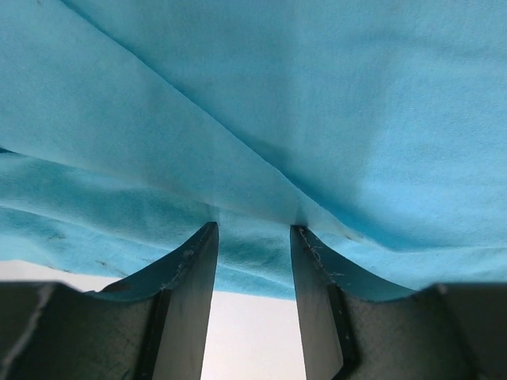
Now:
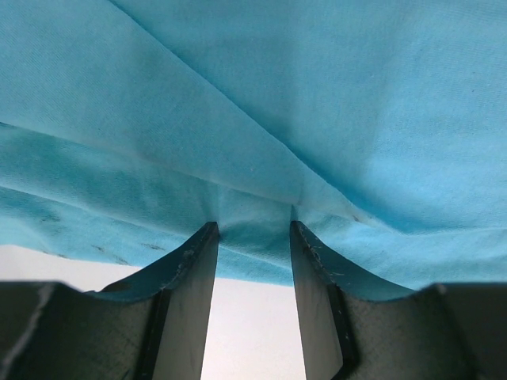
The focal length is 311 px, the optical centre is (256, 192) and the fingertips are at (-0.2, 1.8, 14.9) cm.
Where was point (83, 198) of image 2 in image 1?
[88, 218]
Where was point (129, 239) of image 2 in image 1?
[131, 255]
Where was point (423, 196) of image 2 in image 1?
[410, 216]
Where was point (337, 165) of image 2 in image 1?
[328, 188]
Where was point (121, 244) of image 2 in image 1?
[123, 259]
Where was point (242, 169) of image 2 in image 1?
[239, 193]
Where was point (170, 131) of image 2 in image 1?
[172, 159]
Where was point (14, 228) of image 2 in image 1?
[21, 245]
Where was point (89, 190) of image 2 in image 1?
[93, 211]
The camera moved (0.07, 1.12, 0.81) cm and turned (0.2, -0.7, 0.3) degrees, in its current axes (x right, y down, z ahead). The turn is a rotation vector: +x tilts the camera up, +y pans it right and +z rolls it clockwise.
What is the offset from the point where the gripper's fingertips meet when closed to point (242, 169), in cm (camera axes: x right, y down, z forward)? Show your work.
In image 1: (239, 193)
Lens distortion: small
With the camera's turn undone = (239, 193) rotated by (-0.2, 0.7, -0.3) degrees = (243, 194)
Disparity in y = 194 - 169 = 25 px
Pixels from centre = 194 - 192 = 2 px
Depth = (focal length * move down - pixels from centre * move ahead) / disparity = (311 * 1.12 - 2 * 0.81) / 25 = (348.32 - 1.62) / 25 = 346.7 / 25 = 13.9 cm
Right of the camera = (x - centre x) * depth / focal length = (242 - 256) * 13.9 / 311 = -0.6 cm
Down from the camera = (y - centre y) * depth / focal length = (169 - 192) * 13.9 / 311 = -1.0 cm
From the fingertips = (right, down, depth) - fingertips = (-0.6, -1.0, 13.9) - (-0.2, 1.8, 14.9) = (-0.4, -2.8, -1.0) cm
Between the fingers? no
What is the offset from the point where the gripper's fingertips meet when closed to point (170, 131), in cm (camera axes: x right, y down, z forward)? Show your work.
In image 1: (172, 159)
Lens distortion: small
With the camera's turn undone = (172, 159) rotated by (-0.2, 0.7, -0.3) degrees = (176, 161)
Disparity in y = 161 - 131 = 30 px
Pixels from centre = 161 - 192 = -31 px
Depth = (focal length * move down - pixels from centre * move ahead) / disparity = (311 * 1.12 - (-31) * 0.81) / 30 = (348.32 - (-25.11)) / 30 = 373.43 / 30 = 12.4 cm
Right of the camera = (x - centre x) * depth / focal length = (170 - 256) * 12.4 / 311 = -3.4 cm
Down from the camera = (y - centre y) * depth / focal length = (131 - 192) * 12.4 / 311 = -2.4 cm
From the fingertips = (right, down, depth) - fingertips = (-3.4, -2.4, 12.4) - (-0.2, 1.8, 14.9) = (-3.2, -4.2, -2.5) cm
Between the fingers? no
